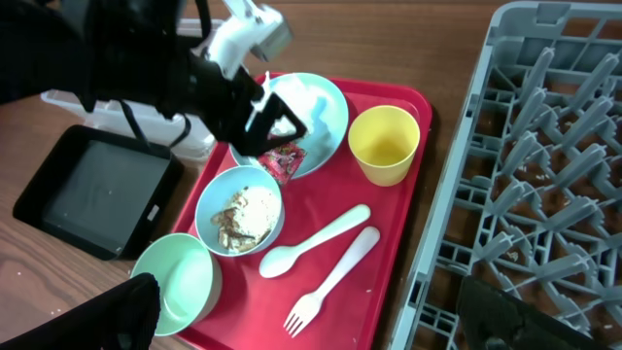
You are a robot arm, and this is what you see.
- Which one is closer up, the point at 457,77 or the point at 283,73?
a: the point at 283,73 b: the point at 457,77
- b
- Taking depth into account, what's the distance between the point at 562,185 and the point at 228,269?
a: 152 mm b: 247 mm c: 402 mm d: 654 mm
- c
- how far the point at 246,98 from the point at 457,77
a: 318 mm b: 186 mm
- a
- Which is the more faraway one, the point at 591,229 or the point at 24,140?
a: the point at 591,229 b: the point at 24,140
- b
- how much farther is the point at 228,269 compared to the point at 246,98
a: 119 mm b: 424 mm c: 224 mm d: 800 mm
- a
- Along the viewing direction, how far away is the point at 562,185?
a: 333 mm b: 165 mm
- a
